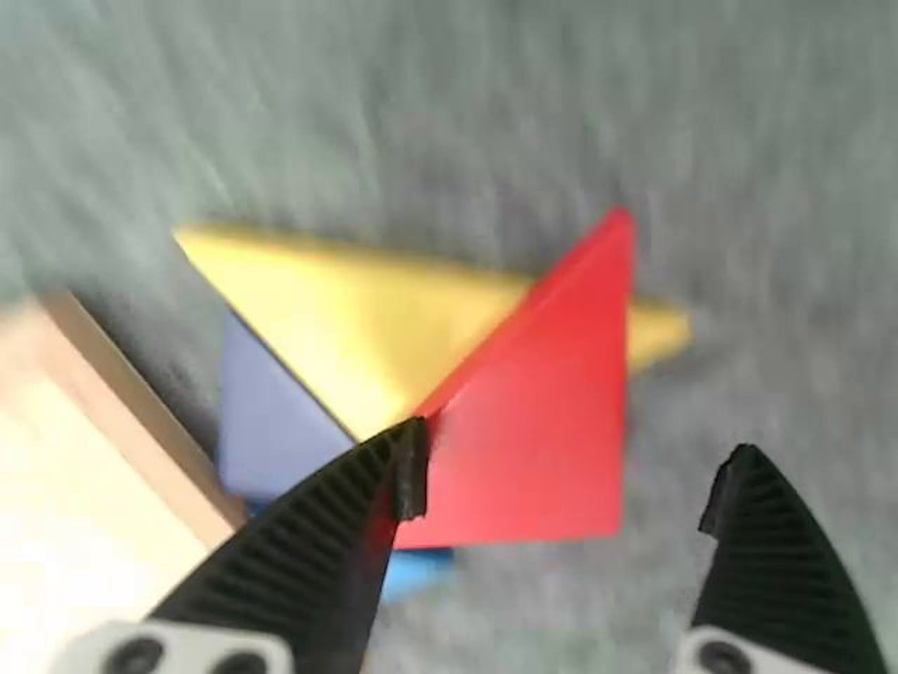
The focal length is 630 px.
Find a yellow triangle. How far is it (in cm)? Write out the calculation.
Location: (369, 326)
Edge pixels: (328, 409), (357, 247)
Span in pixels = √((357 − 328)² + (409 − 247)²) = 165 px
Actual span ≈ 3.6 cm
Depth = focal length × actual span ÷ span in pixels = 630 × 3.6 ÷ 165 = 13.7 cm
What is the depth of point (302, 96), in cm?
11.2
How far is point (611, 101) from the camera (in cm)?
11.1
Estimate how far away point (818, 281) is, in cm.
12.3
